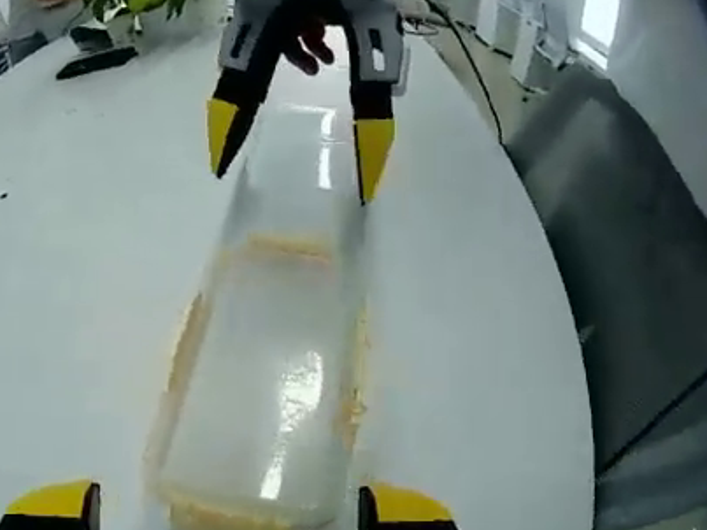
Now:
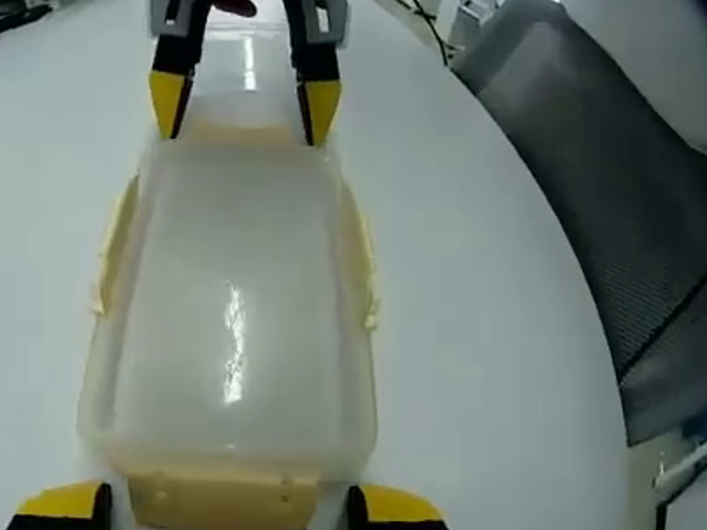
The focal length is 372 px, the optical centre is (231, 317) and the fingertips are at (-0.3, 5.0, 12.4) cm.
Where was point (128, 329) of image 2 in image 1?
[185, 403]
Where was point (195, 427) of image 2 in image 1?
[221, 476]
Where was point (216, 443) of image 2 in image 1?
[232, 489]
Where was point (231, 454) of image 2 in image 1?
[241, 498]
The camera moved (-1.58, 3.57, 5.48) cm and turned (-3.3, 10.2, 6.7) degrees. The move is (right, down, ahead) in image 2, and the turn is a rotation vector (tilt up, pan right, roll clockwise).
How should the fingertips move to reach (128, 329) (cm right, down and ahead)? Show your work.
Same point in image 1: (185, 403)
Lens distortion: small
With the camera's turn undone = (185, 403) rotated by (3.3, -10.2, -6.7) degrees = (126, 392)
Disparity in y = 392 - 329 = 63 px
Pixels from centre = 392 - 317 = 75 px
Depth = (focal length · move down - pixels from centre · move ahead) / disparity = (372 · 3.57 - 75 · 5.48) / 63 = (1328.04 - 411) / 63 = 917.04 / 63 = 14.6 cm
Right of the camera = (x - centre x) · depth / focal length = (128 - 231) · 14.6 / 372 = -4.0 cm
Down from the camera = (y - centre y) · depth / focal length = (329 - 317) · 14.6 / 372 = 0.5 cm
From the fingertips = (right, down, depth) - fingertips = (-4.0, 0.5, 14.6) - (-0.3, 5.0, 12.4) = (-3.7, -4.5, 2.2) cm
Would the fingertips close on that exact spot? no
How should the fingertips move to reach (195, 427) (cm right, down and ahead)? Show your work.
Same point in image 1: (221, 476)
Lens distortion: too large to triangulate
Estimated depth ≈ 13.4 cm
Right of the camera = (x - centre x) · depth / focal length = (195 - 231) · 13.4 / 372 = -1.3 cm
Down from the camera = (y - centre y) · depth / focal length = (427 - 317) · 13.4 / 372 = 4.0 cm
From the fingertips = (right, down, depth) - fingertips = (-1.3, 4.0, 13.4) - (-0.3, 5.0, 12.4) = (-1.0, -1.0, 1.0) cm
Would the fingertips close on that exact spot? maybe
